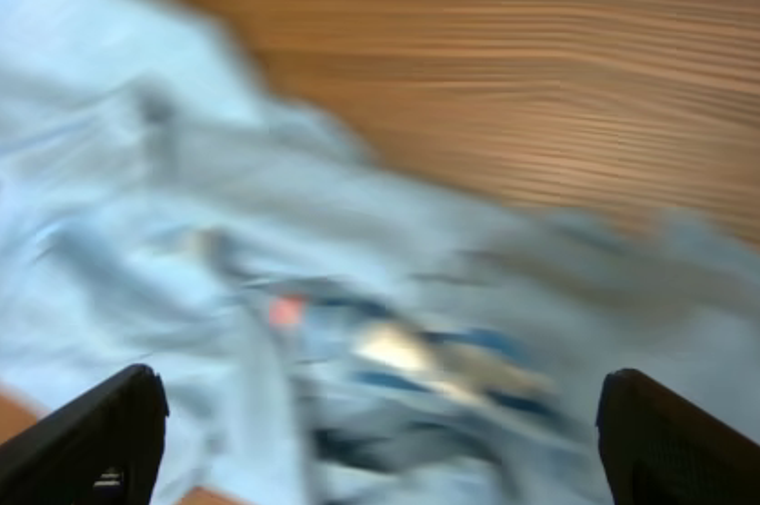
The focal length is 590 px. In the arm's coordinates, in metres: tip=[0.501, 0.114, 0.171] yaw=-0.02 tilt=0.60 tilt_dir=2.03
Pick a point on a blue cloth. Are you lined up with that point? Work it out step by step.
Blue cloth: pixel (55, 129)
Going straight down, the gripper lands at: (499, 299)
Error right in the picture ≈ -0.264 m
Error up in the picture ≈ 0.090 m
Picture right, in the arm's axes = (cos(yaw), sin(yaw)) = (cos(-0.02), sin(-0.02)) = (1.000, -0.020)
Picture up, in the arm's axes = (-sin(yaw), cos(yaw)) = (0.020, 1.000)
Move = error right × picture right + error up × picture up = -0.264 × (1.000, -0.020) + 0.090 × (0.020, 1.000) = (-0.262, 0.095) m
New position = tip + move = (0.501, 0.114) + (-0.262, 0.095) = (0.239, 0.209) m
Length of the move = √((-0.262)² + 0.095²) = 0.279 m
Lined up (within 0.02 m)? 0.279 ≥ 0.02, so no
